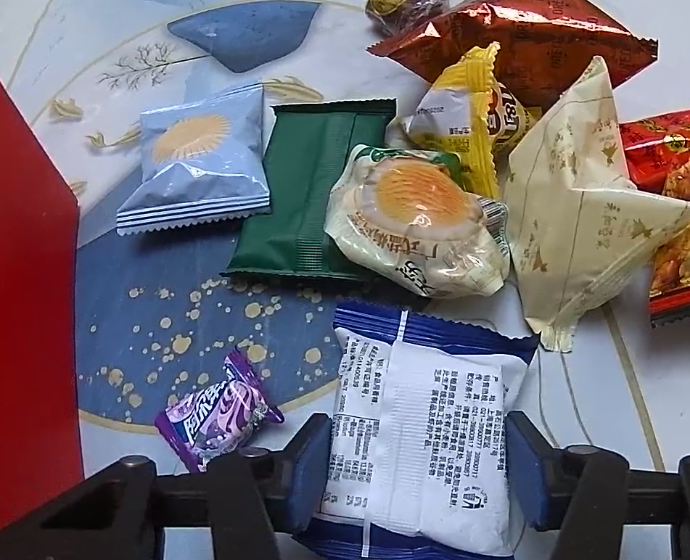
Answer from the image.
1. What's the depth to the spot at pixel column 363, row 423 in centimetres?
14.7 cm
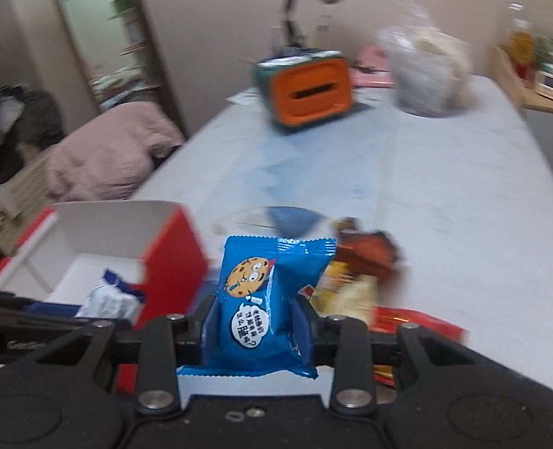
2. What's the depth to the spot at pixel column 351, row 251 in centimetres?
34.6 cm
